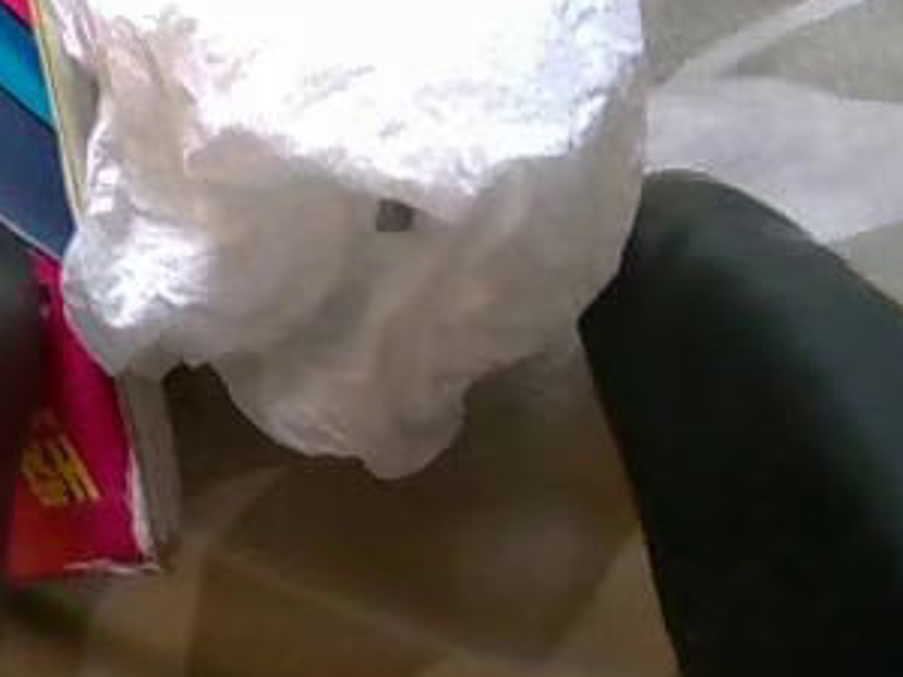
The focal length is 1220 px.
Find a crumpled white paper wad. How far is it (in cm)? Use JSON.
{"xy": [353, 97], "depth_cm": 7.5}
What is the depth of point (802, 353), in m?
0.069
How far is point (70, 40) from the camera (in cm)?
9.5
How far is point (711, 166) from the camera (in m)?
0.106
